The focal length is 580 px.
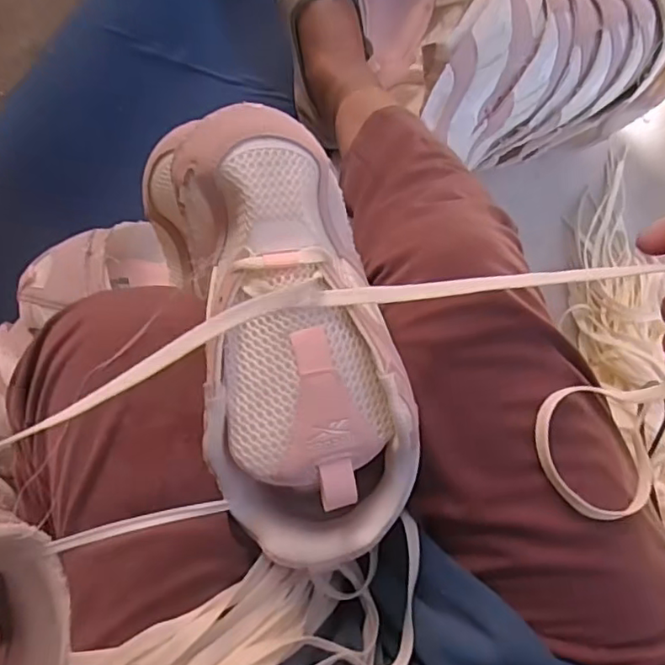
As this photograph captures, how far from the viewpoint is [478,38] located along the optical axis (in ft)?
1.73

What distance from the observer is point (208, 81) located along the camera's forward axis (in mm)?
664

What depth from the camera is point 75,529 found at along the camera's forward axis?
0.28 meters

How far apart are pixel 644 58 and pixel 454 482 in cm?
52.7

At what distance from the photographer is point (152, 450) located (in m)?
0.28

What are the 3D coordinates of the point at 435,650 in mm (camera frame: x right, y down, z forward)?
(53, 164, 298)

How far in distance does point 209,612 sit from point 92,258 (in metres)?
0.32

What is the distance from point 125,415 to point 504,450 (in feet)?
0.60

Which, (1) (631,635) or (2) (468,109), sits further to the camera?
(2) (468,109)

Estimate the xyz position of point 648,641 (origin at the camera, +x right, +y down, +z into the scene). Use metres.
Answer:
(0.157, 0.153, 0.286)

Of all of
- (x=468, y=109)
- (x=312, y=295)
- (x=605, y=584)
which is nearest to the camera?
(x=312, y=295)

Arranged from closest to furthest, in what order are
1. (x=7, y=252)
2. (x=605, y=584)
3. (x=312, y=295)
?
(x=312, y=295)
(x=605, y=584)
(x=7, y=252)

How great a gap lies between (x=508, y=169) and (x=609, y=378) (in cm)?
28.5

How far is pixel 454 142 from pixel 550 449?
14.44 inches

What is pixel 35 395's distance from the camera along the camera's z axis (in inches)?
11.87

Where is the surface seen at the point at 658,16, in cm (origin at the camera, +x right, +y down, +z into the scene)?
(32.5, -31.5, 57.4)

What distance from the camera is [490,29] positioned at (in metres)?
0.53

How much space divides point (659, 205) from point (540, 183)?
141mm

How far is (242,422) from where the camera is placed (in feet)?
0.84

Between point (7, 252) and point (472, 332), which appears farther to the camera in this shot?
point (7, 252)

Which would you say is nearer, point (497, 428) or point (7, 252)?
point (497, 428)

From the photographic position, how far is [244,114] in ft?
0.94

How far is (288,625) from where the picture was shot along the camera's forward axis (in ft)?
0.95
